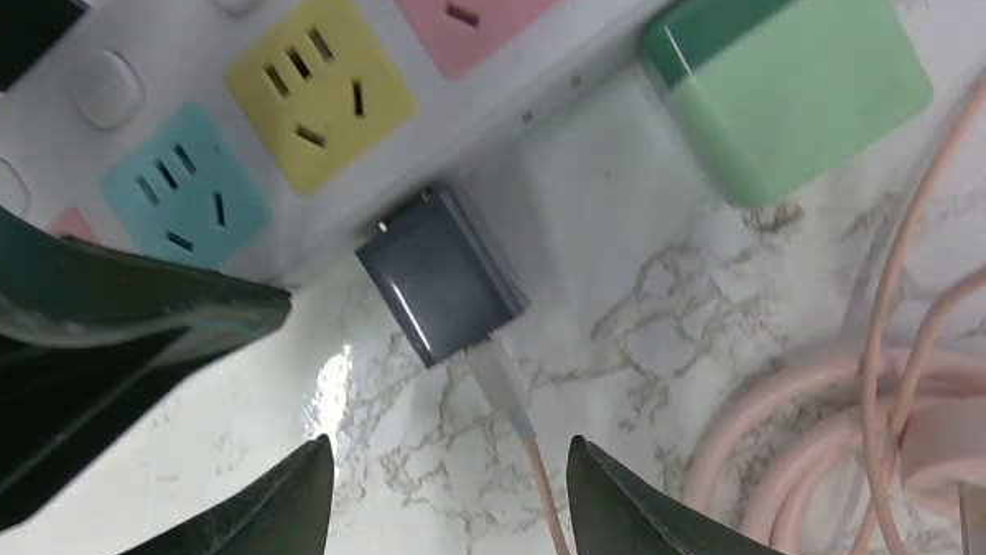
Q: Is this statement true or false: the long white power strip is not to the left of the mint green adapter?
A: false
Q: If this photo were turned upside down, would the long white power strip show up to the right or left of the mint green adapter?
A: right
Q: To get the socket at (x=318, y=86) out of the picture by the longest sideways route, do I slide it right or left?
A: right
